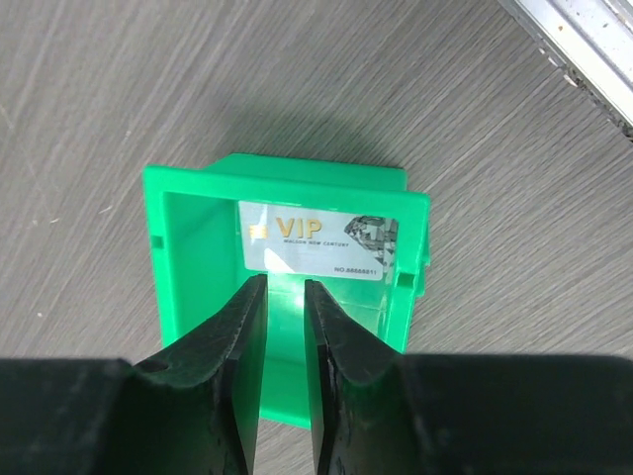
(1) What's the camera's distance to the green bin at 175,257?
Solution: Its depth is about 198 mm.
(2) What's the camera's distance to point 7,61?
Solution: Its depth is about 261 mm.
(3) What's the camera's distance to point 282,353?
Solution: Its depth is about 298 mm.
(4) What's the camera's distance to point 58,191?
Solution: Its depth is about 289 mm.
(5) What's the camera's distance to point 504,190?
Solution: Its depth is about 228 mm.
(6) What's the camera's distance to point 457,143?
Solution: Its depth is about 225 mm.
